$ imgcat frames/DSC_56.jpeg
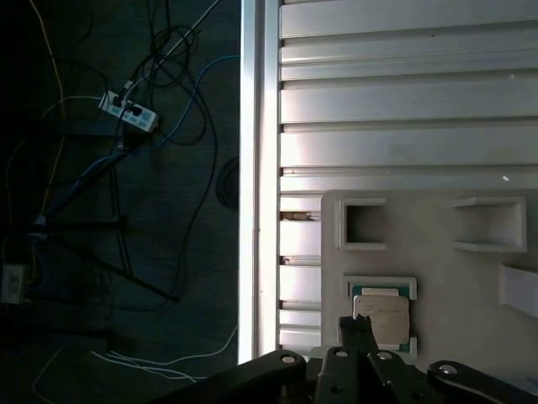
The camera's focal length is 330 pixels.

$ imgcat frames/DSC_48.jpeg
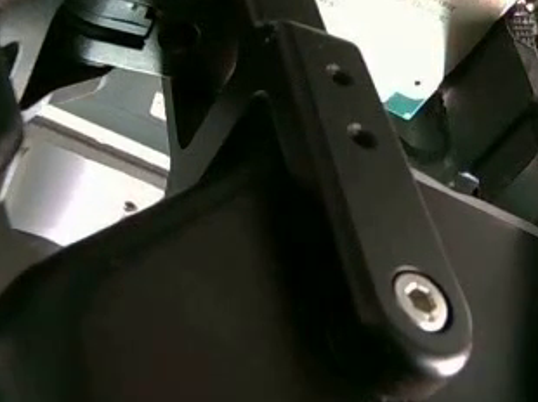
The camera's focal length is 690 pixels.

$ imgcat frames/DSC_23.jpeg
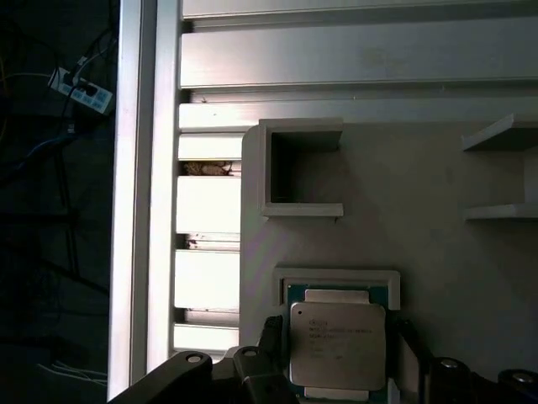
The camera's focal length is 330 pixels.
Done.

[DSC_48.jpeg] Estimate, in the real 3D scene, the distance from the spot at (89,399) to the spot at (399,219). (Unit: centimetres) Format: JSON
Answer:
{"value_cm": 3.6}
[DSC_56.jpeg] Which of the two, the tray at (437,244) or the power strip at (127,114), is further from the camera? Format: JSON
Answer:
{"value": "power strip"}
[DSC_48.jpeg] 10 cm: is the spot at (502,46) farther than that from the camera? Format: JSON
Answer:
{"value": true}
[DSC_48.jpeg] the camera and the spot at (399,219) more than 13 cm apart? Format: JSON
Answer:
{"value": false}
